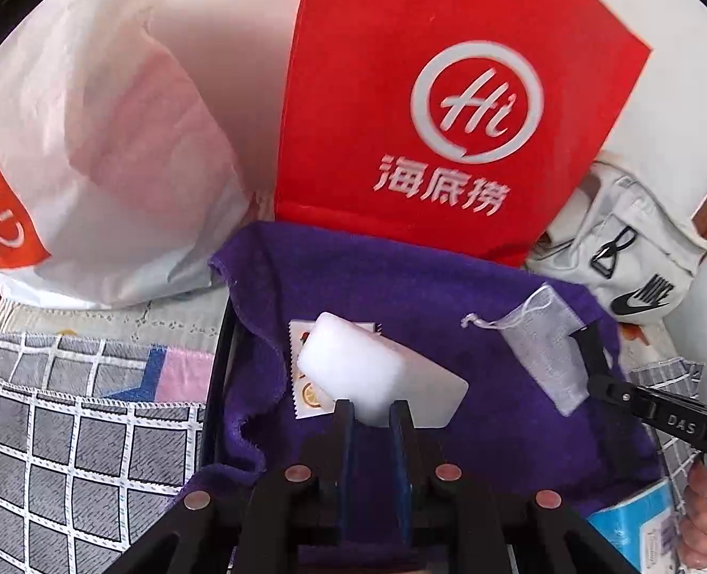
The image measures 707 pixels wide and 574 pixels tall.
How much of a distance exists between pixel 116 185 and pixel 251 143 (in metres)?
0.138

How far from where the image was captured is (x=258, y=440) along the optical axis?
5.97 inches

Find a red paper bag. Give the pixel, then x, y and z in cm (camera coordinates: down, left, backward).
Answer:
(444, 106), at (-10.9, -5.2, -16.9)

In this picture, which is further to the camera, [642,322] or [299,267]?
[642,322]

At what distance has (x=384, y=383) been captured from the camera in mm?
118

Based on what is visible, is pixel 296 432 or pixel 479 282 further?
pixel 479 282

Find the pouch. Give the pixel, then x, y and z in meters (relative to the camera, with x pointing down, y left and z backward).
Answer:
(545, 341), at (0.045, -0.172, -0.255)

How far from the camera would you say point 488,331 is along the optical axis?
0.253m

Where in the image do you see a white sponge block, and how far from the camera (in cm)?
[353,364], 12.3 cm

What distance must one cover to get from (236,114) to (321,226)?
0.133 meters

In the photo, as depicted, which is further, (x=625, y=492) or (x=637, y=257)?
(x=637, y=257)

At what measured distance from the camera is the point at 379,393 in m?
0.117

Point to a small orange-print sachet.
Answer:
[304,396]

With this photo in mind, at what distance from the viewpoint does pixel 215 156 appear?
18.2 centimetres

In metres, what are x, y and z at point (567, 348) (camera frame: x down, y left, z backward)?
(0.051, -0.196, -0.250)

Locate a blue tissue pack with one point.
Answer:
(641, 527)

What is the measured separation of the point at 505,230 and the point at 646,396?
0.556 feet

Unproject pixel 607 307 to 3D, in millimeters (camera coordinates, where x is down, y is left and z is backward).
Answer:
(14, -292, -295)

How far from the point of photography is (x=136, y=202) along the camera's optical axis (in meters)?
0.136

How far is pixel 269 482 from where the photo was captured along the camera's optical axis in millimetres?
66

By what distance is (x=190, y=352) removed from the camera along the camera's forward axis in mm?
191

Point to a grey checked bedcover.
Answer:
(56,436)

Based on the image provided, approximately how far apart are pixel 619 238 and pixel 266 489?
0.362m
